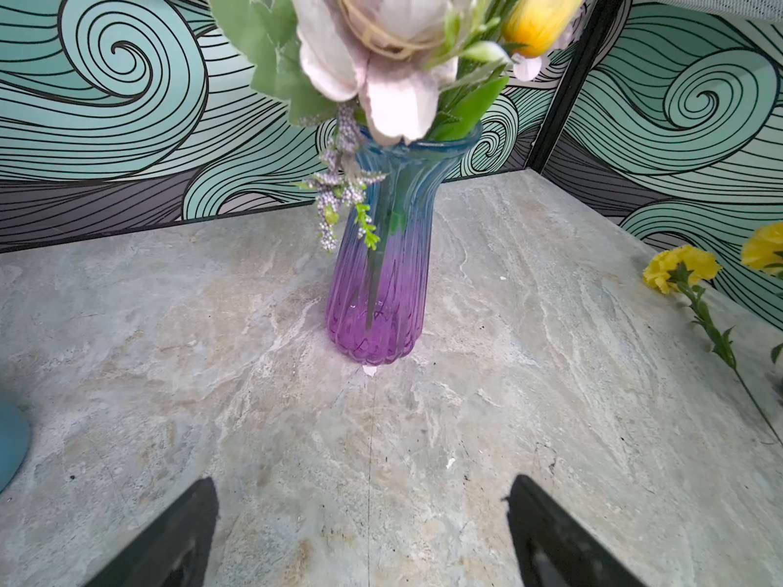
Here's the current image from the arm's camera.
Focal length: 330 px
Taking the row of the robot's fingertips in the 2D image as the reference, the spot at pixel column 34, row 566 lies below it.
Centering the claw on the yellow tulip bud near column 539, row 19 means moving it 9.4 cm to the right and 13.4 cm up.
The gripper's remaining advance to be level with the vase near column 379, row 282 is 19.3 cm.
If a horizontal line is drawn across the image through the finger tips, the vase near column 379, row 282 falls above it.
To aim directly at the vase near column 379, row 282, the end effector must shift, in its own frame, down.
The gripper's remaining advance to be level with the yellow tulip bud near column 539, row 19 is 15.5 cm.
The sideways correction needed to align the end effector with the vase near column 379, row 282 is 1.5 cm to the right.
